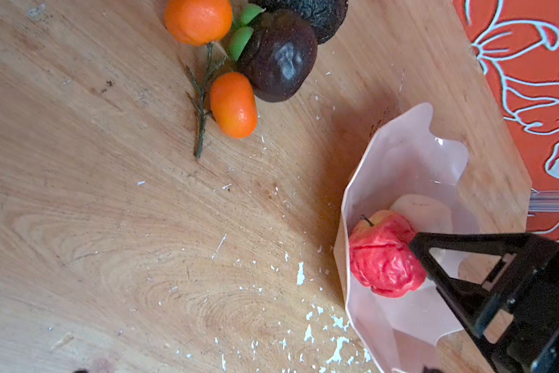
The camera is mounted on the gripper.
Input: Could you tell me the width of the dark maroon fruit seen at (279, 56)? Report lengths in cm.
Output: The width across the dark maroon fruit seen at (279, 56) works out to 4.8 cm.
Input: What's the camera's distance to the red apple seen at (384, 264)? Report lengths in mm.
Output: Along the camera's viewing axis, the red apple seen at (384, 264) is 301 mm out.
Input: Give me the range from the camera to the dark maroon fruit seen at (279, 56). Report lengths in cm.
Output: In this image, the depth of the dark maroon fruit seen at (279, 56) is roughly 22.7 cm.
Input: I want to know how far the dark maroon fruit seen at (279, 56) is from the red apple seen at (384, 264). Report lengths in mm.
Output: The actual distance between the dark maroon fruit seen at (279, 56) and the red apple seen at (384, 264) is close to 192 mm.
